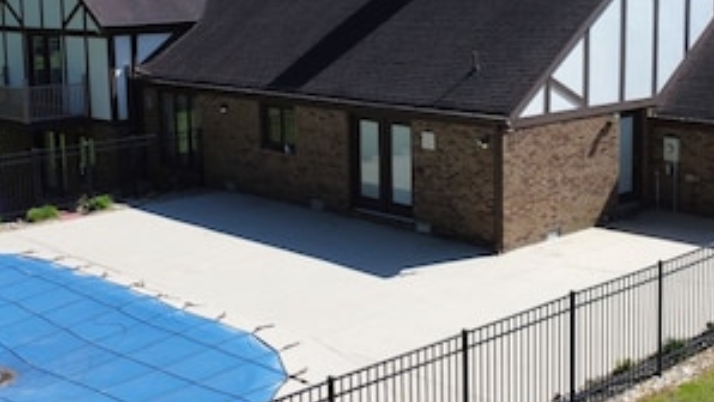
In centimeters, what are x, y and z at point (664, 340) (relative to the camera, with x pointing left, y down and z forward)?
(-414, 188, 1467)

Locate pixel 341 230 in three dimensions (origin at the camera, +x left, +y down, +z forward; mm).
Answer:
(302, 587, 22060)

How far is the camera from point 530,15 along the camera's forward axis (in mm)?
21581

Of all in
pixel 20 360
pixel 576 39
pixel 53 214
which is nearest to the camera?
pixel 20 360

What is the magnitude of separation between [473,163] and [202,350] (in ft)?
22.6

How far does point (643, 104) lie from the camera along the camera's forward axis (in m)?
22.4

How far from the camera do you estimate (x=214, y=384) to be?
14531 mm

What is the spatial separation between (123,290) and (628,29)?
11080 mm

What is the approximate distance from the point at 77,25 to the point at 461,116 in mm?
11665

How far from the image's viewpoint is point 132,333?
16.6 metres

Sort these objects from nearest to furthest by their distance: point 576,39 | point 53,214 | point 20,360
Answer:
point 20,360
point 576,39
point 53,214

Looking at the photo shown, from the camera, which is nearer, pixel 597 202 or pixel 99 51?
pixel 597 202

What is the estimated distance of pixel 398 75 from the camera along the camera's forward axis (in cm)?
2199

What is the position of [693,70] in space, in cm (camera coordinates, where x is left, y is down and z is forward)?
(-724, -280, 2307)

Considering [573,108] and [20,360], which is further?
[573,108]

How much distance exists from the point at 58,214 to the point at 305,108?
6006mm

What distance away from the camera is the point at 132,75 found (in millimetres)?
27085

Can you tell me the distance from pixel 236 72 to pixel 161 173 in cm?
362

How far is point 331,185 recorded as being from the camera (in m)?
23.5

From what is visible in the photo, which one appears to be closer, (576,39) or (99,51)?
(576,39)

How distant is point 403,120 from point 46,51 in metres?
11.8

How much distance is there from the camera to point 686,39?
23.4 m

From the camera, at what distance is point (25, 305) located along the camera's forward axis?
18359mm
